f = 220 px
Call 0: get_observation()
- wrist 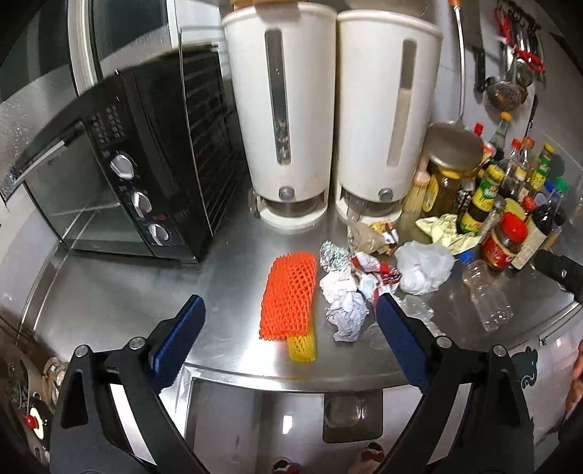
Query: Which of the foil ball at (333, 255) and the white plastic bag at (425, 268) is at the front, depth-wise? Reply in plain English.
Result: Between the foil ball at (333, 255) and the white plastic bag at (425, 268), the one closer to the camera is the white plastic bag.
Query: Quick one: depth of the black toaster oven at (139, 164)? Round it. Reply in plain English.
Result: The black toaster oven at (139, 164) has a depth from the camera of 23 centimeters.
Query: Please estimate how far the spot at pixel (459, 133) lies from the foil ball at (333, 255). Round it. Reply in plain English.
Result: The estimated distance from the foil ball at (333, 255) to the spot at pixel (459, 133) is 31 centimeters.
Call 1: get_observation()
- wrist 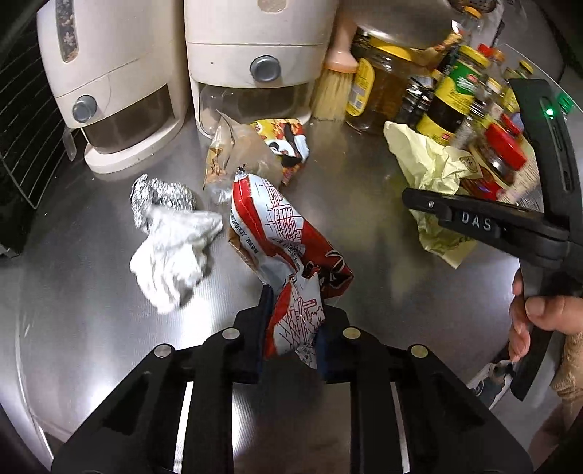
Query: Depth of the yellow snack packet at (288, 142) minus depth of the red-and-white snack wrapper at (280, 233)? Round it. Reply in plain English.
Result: The additional distance from the camera to the yellow snack packet at (288, 142), beyond the red-and-white snack wrapper at (280, 233), is 8 centimeters.
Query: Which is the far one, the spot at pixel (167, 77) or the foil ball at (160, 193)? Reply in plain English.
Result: Comparing how far the spot at pixel (167, 77) and the foil ball at (160, 193) are from the camera, the farther is the spot at pixel (167, 77).
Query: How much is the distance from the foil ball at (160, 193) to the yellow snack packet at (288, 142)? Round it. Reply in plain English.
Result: The real-world distance between the foil ball at (160, 193) and the yellow snack packet at (288, 142) is approximately 12 centimeters.
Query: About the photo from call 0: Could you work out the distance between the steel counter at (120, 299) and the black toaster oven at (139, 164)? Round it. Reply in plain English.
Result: The straight-line distance between the steel counter at (120, 299) and the black toaster oven at (139, 164) is 28 centimeters.
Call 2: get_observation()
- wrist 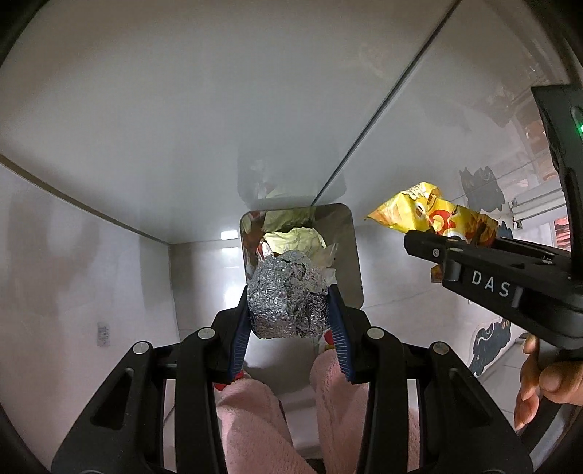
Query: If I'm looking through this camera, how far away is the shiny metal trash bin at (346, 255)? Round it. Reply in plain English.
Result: The distance from the camera to the shiny metal trash bin at (346, 255) comes out to 38 centimeters.
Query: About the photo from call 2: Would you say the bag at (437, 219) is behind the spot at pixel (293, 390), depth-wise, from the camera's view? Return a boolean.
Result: False
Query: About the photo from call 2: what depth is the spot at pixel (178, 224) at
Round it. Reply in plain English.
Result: Along the camera's viewing axis, the spot at pixel (178, 224) is 42 centimeters out.
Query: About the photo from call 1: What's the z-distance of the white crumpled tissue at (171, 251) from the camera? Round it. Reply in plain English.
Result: The distance between the lens and the white crumpled tissue at (171, 251) is 13 centimeters.
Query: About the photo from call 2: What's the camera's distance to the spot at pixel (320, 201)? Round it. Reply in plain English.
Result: In camera coordinates, the spot at pixel (320, 201) has a depth of 38 centimeters.
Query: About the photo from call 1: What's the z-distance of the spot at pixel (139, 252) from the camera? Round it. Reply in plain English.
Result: The range from the camera to the spot at pixel (139, 252) is 13 centimeters.
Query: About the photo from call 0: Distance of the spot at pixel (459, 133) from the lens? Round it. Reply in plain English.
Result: In camera coordinates, the spot at pixel (459, 133) has a depth of 27 centimeters.
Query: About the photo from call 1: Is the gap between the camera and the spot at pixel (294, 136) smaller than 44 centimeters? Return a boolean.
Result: True
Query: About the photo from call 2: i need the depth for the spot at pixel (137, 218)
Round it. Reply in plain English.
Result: The estimated depth of the spot at pixel (137, 218) from the camera is 34 centimeters.
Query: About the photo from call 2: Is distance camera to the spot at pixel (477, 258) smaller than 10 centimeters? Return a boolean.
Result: True
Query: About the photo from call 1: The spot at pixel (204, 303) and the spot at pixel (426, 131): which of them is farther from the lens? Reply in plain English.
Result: Of the spot at pixel (204, 303) and the spot at pixel (426, 131), the one sitting further away is the spot at pixel (426, 131).
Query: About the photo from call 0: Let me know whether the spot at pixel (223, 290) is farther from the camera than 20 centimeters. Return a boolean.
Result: True
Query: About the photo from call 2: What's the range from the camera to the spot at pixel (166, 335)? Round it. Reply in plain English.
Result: The spot at pixel (166, 335) is at a depth of 49 centimeters.
